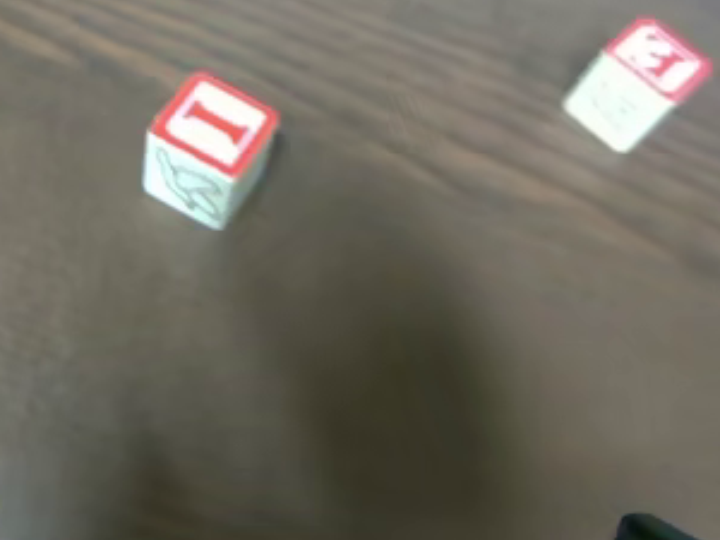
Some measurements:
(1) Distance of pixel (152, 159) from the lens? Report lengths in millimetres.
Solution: approximately 229 millimetres
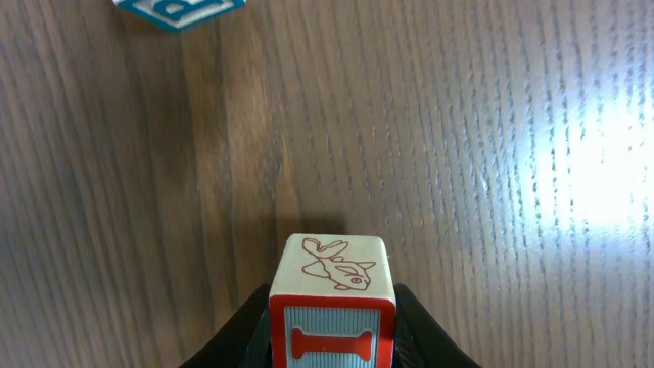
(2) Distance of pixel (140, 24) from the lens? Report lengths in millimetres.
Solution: approximately 121 millimetres
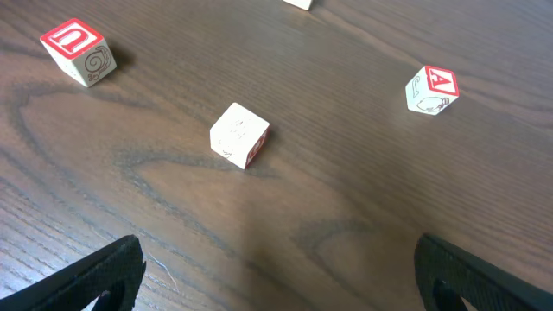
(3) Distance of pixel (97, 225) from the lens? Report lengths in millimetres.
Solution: approximately 175 millimetres
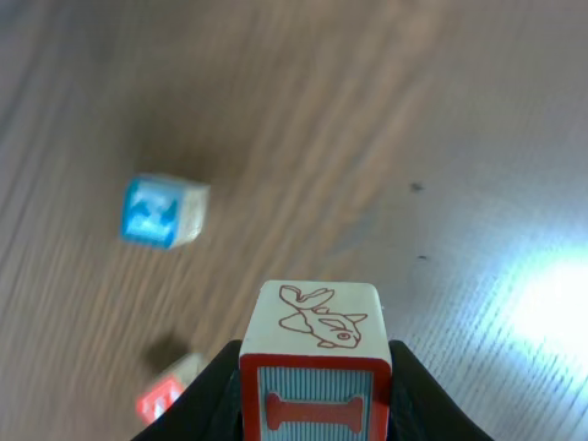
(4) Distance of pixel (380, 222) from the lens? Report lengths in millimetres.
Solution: approximately 211 millimetres
